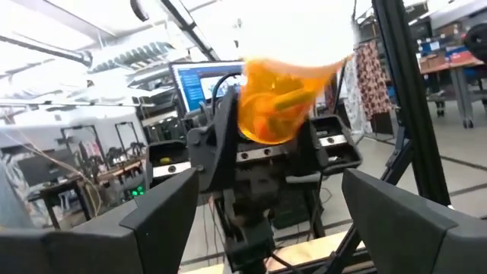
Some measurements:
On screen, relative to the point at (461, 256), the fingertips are higher.
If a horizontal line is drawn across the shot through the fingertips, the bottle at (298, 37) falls above it.
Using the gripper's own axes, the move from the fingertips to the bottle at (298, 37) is 0.01 meters right, 0.06 meters up and 0.01 meters forward.
